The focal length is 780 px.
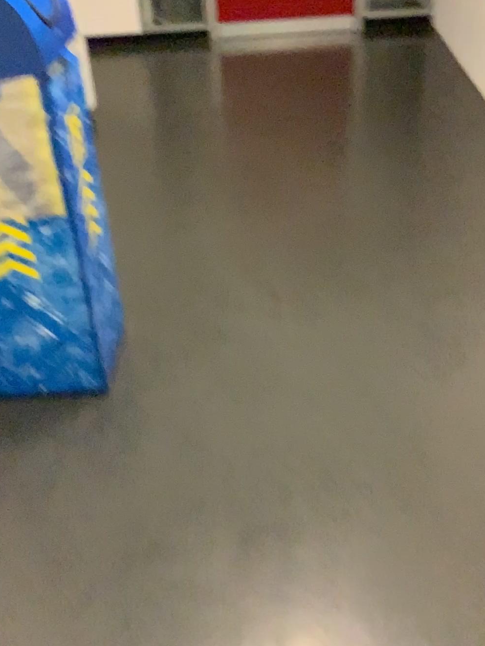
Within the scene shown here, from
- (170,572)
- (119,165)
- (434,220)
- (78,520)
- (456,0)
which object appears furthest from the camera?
(456,0)

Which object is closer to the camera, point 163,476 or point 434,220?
point 163,476

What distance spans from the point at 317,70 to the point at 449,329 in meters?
2.94

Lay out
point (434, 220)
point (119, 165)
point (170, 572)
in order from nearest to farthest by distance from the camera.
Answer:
point (170, 572)
point (434, 220)
point (119, 165)

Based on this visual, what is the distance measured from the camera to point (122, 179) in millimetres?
3456

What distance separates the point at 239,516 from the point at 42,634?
0.49m

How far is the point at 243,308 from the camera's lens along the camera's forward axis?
2.53 metres

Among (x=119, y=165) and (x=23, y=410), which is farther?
(x=119, y=165)

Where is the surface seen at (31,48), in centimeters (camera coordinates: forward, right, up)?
(169, -46, 60)

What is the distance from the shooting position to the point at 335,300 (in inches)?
99.7

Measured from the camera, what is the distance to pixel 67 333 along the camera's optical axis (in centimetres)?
206

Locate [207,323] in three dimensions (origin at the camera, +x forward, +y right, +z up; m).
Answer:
(2.47, -0.11, 0.00)

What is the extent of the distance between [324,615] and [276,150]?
8.27 feet

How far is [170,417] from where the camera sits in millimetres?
2080

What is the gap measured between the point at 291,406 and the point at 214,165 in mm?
1753

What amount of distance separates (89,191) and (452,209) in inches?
64.4

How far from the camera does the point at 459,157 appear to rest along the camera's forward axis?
3462 millimetres

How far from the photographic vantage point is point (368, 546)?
1.69 meters

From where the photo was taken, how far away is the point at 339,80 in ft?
15.1

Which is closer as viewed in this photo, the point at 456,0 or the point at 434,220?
the point at 434,220

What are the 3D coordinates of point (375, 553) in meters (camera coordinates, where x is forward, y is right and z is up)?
(1.67, 0.28, -0.49)

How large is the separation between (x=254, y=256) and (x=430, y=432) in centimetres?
107

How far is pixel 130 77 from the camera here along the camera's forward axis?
476 cm
